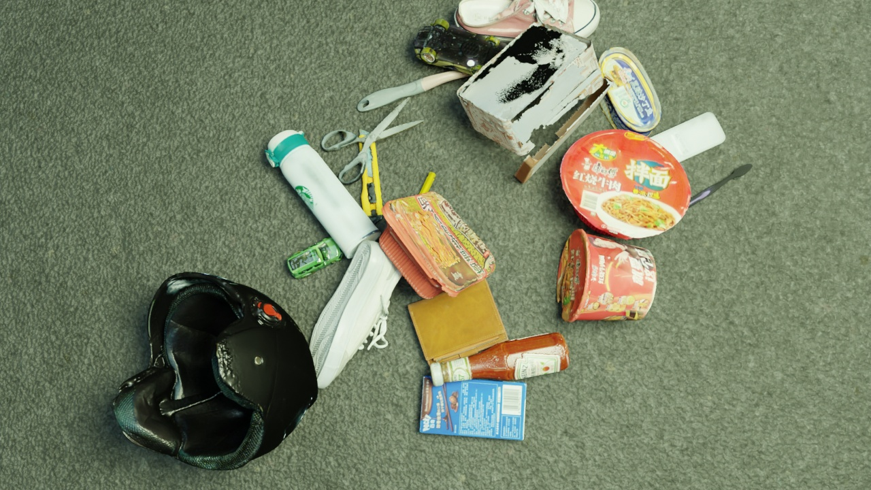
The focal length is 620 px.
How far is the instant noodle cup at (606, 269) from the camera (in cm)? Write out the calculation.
Edges: (557, 275), (656, 275)
Physical size parallel to the image plane ≈ 14.6 cm
Size in the image = 656 - 557 = 99 px
Depth = focal length * physical size / size in the image = 620 * 14.6 / 99 = 91.4 cm
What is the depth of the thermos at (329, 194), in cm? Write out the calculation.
Edges: (275, 135), (362, 241)
Physical size parallel to the image plane ≈ 21.6 cm
Size in the image = sqrt((362 - 275)^2 + (241 - 135)^2) = 137 px
Depth = focal length * physical size / size in the image = 620 * 21.6 / 137 = 97.8 cm
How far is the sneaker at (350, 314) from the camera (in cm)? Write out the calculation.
Edges: (390, 260), (319, 388)
Physical size parallel to the image plane ≈ 22.3 cm
Size in the image = sqrt((390 - 319)^2 + (388 - 260)^2) = 146 px
Depth = focal length * physical size / size in the image = 620 * 22.3 / 146 = 94.7 cm
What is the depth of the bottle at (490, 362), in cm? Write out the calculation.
Edges: (431, 376), (568, 350)
Physical size parallel to the image plane ≈ 20.8 cm
Size in the image = sqrt((568 - 431)^2 + (376 - 350)^2) = 139 px
Depth = focal length * physical size / size in the image = 620 * 20.8 / 139 = 92.8 cm
